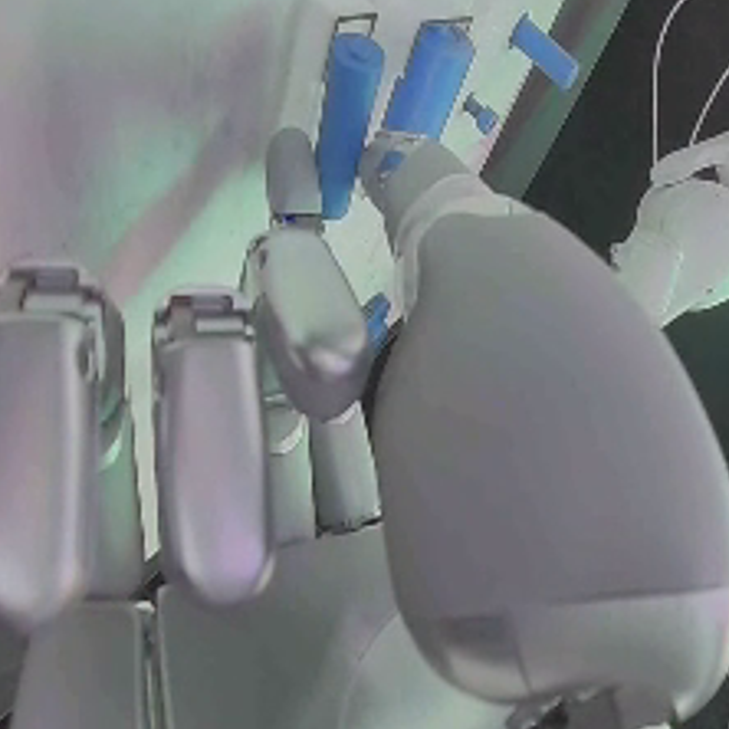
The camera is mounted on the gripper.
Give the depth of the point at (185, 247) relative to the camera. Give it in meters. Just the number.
0.14

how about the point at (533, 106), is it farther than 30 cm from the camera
Yes

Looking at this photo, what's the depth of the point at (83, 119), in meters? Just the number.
0.08

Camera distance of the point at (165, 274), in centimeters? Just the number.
14

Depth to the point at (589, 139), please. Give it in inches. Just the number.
25

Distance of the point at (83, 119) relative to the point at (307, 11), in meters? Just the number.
0.07

